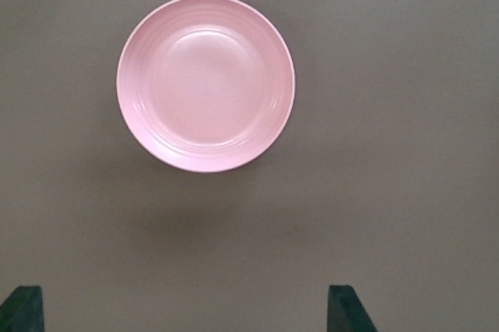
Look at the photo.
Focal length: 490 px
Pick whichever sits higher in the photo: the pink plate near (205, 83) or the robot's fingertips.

the pink plate near (205, 83)

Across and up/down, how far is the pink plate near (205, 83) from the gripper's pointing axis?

left: 0.4cm; up: 6.3cm

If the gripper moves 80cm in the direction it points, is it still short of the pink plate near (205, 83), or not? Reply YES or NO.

NO

